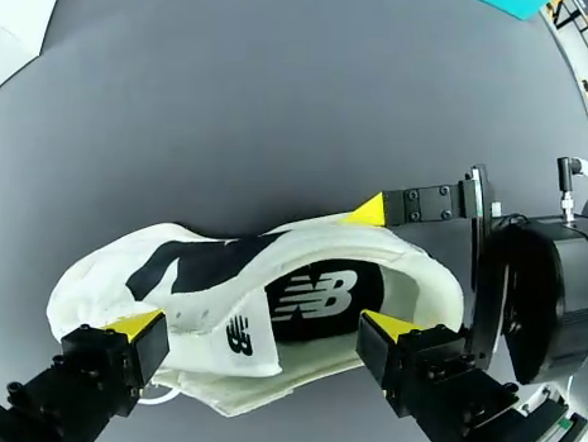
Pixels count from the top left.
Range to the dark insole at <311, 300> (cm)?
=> around 17.1 centimeters
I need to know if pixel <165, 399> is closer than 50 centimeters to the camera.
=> yes
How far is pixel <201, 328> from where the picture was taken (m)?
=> around 0.101 meters
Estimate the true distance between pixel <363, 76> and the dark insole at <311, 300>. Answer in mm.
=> around 194 millimeters
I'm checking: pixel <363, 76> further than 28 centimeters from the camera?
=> no
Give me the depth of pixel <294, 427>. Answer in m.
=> around 0.214 meters
